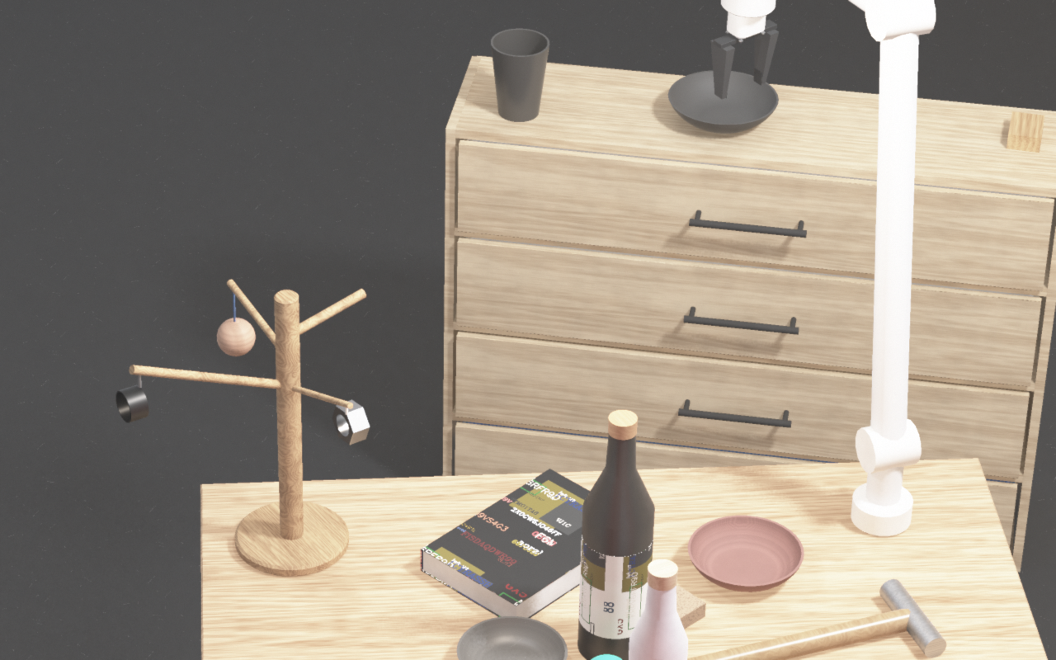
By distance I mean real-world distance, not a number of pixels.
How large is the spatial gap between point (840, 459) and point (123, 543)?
1094mm

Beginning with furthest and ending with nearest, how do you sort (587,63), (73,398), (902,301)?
(587,63)
(73,398)
(902,301)

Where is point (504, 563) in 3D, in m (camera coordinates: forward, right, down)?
(3.601, -0.026, 0.258)

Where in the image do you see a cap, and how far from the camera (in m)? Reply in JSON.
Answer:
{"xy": [132, 403], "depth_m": 3.420}

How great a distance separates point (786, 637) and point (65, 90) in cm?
295.6

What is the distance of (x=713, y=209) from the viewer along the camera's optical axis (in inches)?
184.07

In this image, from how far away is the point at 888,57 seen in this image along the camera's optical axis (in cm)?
344.9

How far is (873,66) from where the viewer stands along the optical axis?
20.562 feet

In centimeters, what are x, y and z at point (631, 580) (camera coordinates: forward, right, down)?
(344.1, 10.9, 26.4)

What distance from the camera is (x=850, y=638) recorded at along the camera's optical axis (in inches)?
138.88

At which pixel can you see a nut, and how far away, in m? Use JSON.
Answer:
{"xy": [351, 423], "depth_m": 3.451}

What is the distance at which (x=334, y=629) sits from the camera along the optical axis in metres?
3.55

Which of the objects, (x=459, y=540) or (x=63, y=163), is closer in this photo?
(x=459, y=540)

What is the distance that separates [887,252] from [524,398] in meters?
1.43

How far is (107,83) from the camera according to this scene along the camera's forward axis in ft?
20.17

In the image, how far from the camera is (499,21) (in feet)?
20.95

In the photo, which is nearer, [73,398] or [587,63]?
[73,398]

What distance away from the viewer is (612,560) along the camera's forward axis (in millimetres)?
3423

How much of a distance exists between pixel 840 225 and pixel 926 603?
1142mm
